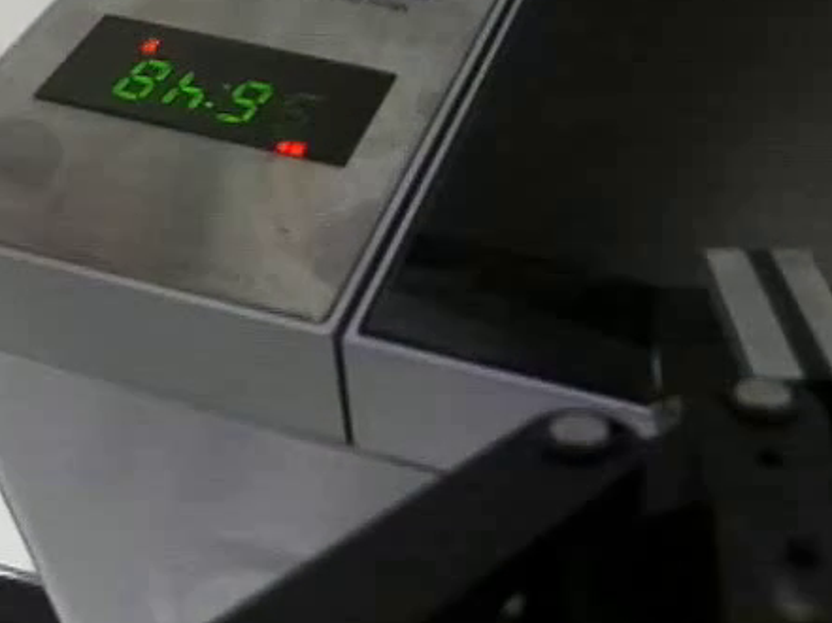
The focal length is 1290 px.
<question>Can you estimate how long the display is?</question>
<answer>54 millimeters.</answer>
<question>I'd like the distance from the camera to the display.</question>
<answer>216 millimeters.</answer>
